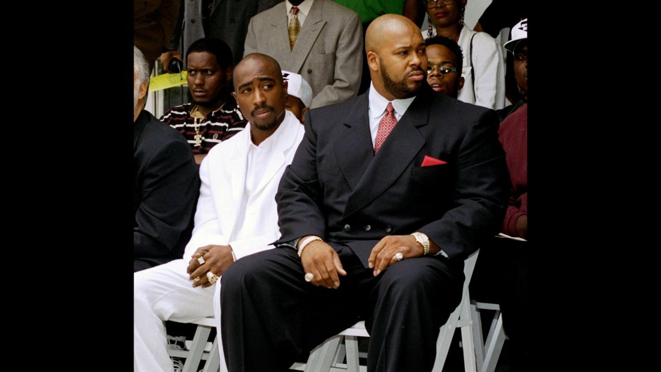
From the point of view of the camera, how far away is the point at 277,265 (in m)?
6.32

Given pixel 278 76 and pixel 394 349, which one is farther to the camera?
pixel 278 76

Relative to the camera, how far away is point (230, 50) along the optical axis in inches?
406

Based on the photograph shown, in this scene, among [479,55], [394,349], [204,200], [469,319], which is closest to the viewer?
[394,349]

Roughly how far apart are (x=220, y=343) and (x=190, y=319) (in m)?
0.83

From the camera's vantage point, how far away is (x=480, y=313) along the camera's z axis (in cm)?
912

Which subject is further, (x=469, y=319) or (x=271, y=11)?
(x=271, y=11)

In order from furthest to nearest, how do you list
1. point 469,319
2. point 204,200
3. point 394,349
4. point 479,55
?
point 479,55
point 204,200
point 469,319
point 394,349

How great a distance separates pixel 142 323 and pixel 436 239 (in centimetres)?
149

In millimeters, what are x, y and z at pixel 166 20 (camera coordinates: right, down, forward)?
(-1117, -1123, 10844)

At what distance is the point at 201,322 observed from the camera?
7.10m

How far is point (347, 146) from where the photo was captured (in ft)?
22.4

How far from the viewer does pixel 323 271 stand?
6.14 meters

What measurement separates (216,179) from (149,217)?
68 cm

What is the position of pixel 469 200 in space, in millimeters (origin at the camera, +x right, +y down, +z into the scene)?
(546, 56, 6262)

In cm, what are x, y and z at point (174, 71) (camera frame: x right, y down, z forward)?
(-108, -79, 1101)

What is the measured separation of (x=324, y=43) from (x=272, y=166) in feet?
6.82

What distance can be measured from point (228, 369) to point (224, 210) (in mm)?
1750

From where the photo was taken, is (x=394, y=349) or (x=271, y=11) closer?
(x=394, y=349)

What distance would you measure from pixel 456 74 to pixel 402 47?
6.04 ft

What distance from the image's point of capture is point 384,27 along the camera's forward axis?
23.5 feet

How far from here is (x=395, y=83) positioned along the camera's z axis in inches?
274

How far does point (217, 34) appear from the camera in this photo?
1102cm
